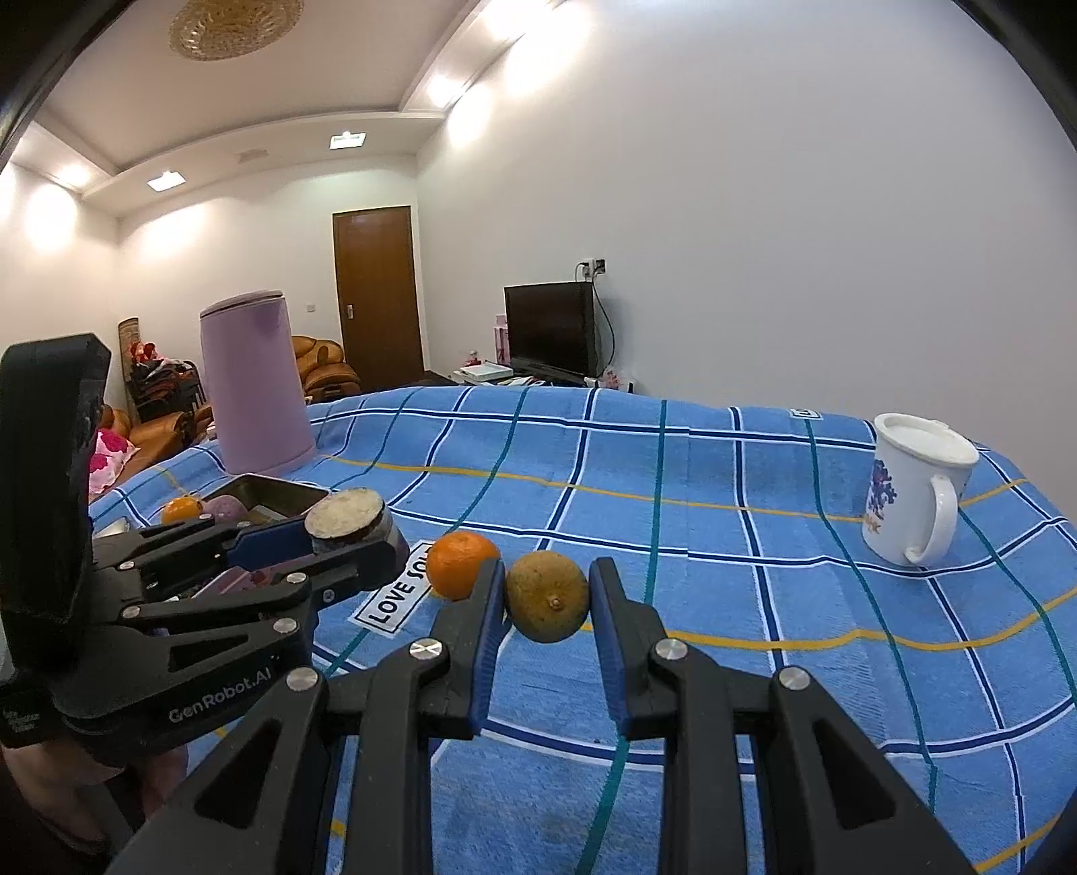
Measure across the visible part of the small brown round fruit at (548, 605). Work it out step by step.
Real span ≈ 2.7 cm
Edges: (542, 550), (553, 642)
Apparent span = √((553 - 542)² + (642 - 550)²) = 93 px
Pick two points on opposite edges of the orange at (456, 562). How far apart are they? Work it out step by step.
Real span ≈ 4.5 cm
Edges: (434, 589), (480, 534)
Apparent span = √((480 - 434)² + (589 - 534)²) = 72 px
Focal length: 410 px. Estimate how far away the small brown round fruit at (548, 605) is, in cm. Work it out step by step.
Distance = focal length · real span / apparent span = 410 · 2.7 / 93 = 11.9 cm
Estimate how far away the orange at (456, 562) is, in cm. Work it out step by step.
Distance = focal length · real span / apparent span = 410 · 4.5 / 72 = 25.6 cm
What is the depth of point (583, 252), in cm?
185.5
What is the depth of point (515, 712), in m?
0.169
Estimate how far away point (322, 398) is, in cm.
310.3
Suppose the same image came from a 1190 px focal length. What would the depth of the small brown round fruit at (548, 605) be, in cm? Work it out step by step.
Distance = focal length · real span / apparent span = 1190 · 2.7 / 93 = 34.5 cm
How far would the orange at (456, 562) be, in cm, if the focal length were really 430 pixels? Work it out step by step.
Distance = focal length · real span / apparent span = 430 · 4.5 / 72 = 26.9 cm
